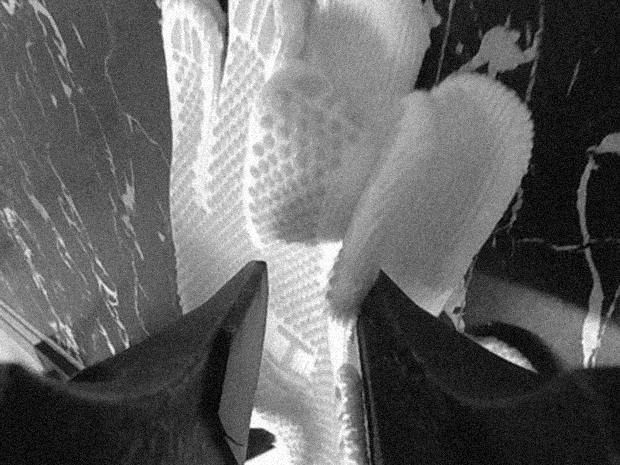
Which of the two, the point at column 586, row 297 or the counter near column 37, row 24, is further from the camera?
The counter near column 37, row 24.

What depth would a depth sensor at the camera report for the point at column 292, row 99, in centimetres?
12.9 cm.

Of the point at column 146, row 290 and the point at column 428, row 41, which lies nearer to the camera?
The point at column 428, row 41.

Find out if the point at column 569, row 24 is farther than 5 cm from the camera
Yes.

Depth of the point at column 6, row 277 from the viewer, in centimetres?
55.7 cm.

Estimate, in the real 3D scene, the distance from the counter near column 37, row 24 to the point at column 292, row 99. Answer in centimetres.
18.4 cm.

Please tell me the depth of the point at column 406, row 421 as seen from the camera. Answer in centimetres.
7.0 cm.

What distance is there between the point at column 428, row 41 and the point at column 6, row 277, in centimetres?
55.3 cm.

